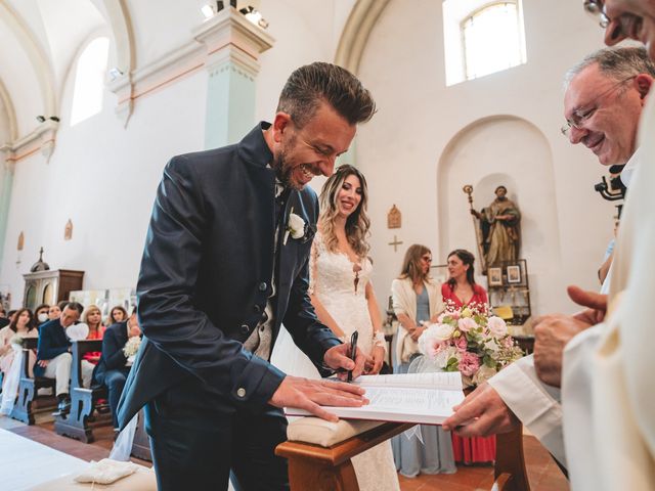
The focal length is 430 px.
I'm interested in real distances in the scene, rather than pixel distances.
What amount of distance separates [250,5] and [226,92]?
1.37m

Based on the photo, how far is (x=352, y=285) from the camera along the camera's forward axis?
2.81m

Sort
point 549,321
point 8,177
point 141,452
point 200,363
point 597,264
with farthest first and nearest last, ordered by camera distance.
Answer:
point 8,177, point 597,264, point 141,452, point 200,363, point 549,321

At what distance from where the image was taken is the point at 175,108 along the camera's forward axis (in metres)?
7.03

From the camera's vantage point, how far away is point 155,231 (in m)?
1.17

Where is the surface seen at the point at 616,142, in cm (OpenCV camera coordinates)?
(119, -42, 179)

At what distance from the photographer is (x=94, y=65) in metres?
10.7

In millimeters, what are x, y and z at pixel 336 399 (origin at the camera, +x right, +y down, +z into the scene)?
(20, 351, 990)

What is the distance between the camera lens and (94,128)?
9297 mm

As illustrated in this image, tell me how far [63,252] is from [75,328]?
4194 mm

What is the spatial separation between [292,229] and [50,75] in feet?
42.7

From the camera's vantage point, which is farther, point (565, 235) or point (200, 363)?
point (565, 235)

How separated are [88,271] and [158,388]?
28.2ft

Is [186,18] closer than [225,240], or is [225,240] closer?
[225,240]

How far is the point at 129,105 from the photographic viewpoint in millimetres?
7965

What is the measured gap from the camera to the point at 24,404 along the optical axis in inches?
223

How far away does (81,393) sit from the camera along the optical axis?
492 cm

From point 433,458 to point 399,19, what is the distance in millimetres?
7911

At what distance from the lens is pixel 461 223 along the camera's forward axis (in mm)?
7590

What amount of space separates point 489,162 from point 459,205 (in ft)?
2.92

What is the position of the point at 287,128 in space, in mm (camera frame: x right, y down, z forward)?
(-125, -364, 1348)

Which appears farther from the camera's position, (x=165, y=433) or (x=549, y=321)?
(x=165, y=433)

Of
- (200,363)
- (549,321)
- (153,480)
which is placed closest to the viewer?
(549,321)
